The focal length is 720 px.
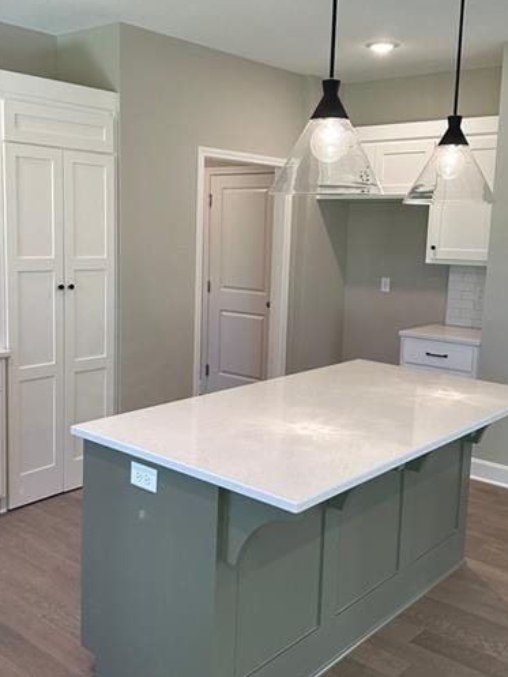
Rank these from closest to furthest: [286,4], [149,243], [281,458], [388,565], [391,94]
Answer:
[281,458]
[388,565]
[286,4]
[149,243]
[391,94]

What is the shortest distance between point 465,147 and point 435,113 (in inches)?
101

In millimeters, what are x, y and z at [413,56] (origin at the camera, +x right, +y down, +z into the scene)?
(1051, -1861, 4717)

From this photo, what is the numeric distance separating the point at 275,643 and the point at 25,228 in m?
2.49

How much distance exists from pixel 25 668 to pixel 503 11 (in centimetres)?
370

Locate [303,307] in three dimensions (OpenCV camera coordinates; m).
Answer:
(0.38, -0.25, 5.63)

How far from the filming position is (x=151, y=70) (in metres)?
4.29

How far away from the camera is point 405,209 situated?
553 centimetres

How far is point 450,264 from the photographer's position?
16.7 feet

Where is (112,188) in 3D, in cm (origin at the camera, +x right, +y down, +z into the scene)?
(-83, -88, 418)

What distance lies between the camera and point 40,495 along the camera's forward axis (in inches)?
160

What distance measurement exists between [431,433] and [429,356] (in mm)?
2479

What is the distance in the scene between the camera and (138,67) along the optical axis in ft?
13.8

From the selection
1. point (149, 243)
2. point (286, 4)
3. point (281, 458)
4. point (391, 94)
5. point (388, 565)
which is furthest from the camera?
point (391, 94)

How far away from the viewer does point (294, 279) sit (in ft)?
18.2

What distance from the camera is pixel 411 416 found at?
2651 millimetres

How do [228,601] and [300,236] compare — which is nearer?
[228,601]

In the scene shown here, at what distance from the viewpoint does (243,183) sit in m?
5.92

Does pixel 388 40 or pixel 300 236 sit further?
pixel 300 236

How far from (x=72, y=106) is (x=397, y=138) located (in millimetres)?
2312

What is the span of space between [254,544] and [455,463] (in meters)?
1.40

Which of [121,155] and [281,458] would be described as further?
[121,155]

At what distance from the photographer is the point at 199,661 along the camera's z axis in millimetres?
2154
